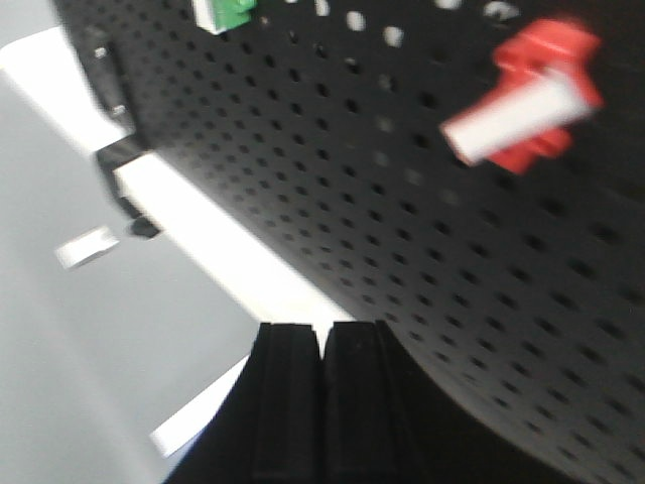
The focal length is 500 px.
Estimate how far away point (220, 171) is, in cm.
32.3
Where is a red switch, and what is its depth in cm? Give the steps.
Location: (545, 91)
Edges: (490, 159), (583, 29)
Span in pixels = sqrt((583 - 490)**2 + (159 - 29)**2) = 160 px
Physical span ~ 4.2 cm
Depth = focal length * physical span / span in pixels = 500 * 4.2 / 160 = 13.1 cm
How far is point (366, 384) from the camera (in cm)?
8.5
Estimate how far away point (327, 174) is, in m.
0.234
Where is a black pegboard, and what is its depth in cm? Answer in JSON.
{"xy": [505, 277], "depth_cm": 18.7}
